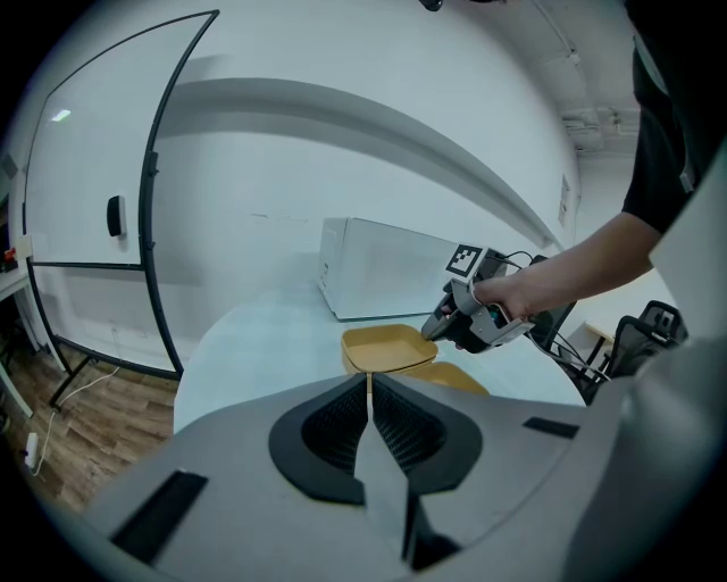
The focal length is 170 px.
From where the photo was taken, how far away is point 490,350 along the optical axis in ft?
1.348

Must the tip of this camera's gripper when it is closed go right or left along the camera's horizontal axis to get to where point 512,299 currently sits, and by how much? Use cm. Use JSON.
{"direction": "right", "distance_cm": 18.6}

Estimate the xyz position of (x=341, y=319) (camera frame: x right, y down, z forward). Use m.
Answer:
(-0.064, 0.078, 0.446)

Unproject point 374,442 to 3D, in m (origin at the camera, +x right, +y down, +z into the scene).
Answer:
(0.011, 0.190, 0.173)

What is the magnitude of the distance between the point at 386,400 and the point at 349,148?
852 millimetres

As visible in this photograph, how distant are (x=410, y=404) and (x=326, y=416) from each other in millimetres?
37

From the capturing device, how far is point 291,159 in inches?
22.11

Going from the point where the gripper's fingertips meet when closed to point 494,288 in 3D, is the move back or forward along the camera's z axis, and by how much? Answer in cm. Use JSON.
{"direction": "forward", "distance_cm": 9.4}

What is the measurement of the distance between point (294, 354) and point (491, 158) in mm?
1222

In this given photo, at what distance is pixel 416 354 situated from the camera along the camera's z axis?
33.2 cm

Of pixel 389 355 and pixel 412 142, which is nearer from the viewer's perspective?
pixel 389 355

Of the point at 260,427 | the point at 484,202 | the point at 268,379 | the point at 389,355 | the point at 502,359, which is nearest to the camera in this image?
the point at 260,427

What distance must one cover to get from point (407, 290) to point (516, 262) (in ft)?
5.071

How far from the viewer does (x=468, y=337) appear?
0.835 feet

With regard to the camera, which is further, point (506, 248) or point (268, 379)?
point (506, 248)

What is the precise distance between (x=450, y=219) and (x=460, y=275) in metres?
0.835

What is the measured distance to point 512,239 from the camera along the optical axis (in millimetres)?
1161

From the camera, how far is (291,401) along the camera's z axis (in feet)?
0.216

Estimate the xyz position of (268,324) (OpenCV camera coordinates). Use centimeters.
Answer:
(-22.3, 7.9, 36.2)

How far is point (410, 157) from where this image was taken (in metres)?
0.696

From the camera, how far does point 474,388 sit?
234 millimetres

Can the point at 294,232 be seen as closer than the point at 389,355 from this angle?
No

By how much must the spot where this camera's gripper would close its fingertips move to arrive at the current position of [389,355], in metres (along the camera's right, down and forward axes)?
(0.039, 0.076, 0.218)

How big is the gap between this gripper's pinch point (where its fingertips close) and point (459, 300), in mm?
177

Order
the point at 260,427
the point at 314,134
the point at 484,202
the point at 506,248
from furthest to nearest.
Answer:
1. the point at 506,248
2. the point at 484,202
3. the point at 314,134
4. the point at 260,427

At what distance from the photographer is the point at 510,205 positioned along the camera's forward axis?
1.023 meters

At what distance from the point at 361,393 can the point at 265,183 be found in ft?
2.589
